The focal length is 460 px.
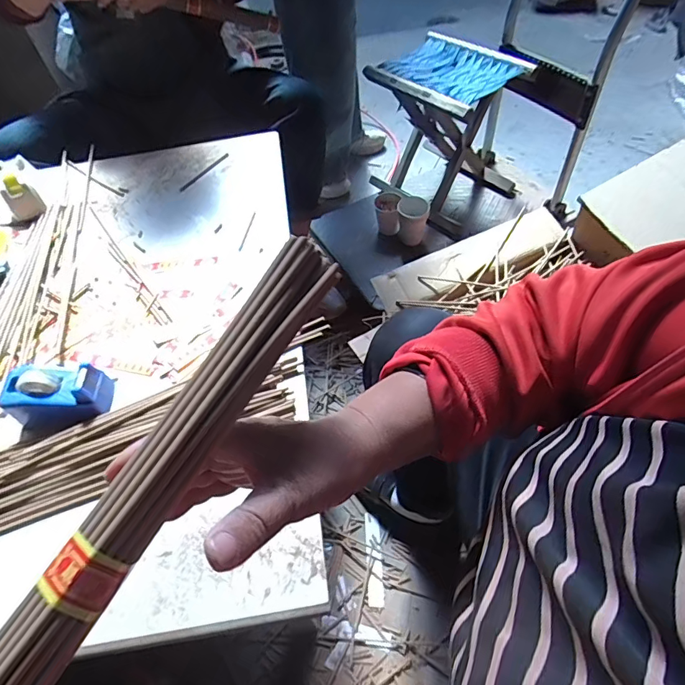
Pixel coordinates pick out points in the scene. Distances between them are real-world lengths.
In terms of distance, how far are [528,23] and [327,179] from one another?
1458 millimetres

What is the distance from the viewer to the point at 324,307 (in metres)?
1.083

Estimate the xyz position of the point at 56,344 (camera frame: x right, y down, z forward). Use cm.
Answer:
(-36.3, 0.2, 57.9)

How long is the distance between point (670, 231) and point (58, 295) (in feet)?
2.829

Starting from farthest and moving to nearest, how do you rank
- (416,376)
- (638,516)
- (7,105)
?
(7,105), (416,376), (638,516)

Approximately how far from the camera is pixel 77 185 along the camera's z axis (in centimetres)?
79.7

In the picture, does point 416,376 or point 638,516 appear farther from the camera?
point 416,376

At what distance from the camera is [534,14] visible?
201.4 cm

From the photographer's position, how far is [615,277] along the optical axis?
11.02 inches

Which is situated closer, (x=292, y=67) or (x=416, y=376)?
(x=416, y=376)

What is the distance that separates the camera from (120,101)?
98.8 cm

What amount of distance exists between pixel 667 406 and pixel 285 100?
0.885m

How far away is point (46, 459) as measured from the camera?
481 millimetres

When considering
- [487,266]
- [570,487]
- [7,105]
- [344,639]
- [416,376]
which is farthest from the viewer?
[7,105]

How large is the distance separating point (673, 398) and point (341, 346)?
0.885 metres

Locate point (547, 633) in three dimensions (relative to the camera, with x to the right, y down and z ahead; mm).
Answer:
(96, 137, 214)

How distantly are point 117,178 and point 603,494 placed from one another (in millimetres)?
866

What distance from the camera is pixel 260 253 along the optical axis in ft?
2.147

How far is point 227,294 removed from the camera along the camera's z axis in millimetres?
612

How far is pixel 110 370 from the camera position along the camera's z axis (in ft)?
1.826

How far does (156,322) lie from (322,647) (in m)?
0.575

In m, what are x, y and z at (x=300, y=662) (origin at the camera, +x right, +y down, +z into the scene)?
(-0.067, 0.509, 0.726)

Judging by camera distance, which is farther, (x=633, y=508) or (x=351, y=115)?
(x=351, y=115)
